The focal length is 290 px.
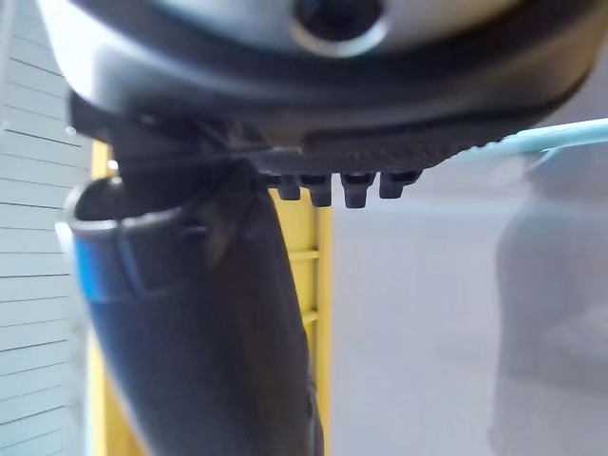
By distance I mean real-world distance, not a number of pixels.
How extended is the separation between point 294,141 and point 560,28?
0.050m

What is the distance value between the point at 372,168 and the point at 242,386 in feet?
0.211

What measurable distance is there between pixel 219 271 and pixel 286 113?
0.106 feet

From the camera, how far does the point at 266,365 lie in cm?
6.3

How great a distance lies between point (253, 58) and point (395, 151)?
37 millimetres

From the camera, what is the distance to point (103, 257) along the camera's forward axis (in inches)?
1.81

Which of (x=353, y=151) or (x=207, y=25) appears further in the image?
(x=353, y=151)

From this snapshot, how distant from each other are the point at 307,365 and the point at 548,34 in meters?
0.089

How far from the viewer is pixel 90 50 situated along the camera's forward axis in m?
0.047

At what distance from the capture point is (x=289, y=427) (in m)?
0.074

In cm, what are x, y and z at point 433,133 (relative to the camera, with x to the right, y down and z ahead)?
(2.6, -2.2, 6.2)

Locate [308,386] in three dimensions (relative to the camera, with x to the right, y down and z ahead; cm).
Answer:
(-0.1, 4.3, 8.0)

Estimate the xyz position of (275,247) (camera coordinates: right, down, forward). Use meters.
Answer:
(-0.008, 0.003, 0.064)

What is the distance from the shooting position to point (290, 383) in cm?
7.1

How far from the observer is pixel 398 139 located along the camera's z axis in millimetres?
62

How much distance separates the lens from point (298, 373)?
75mm

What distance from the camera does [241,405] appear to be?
0.201ft

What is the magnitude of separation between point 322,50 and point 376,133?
0.019 metres

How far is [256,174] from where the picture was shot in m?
0.062
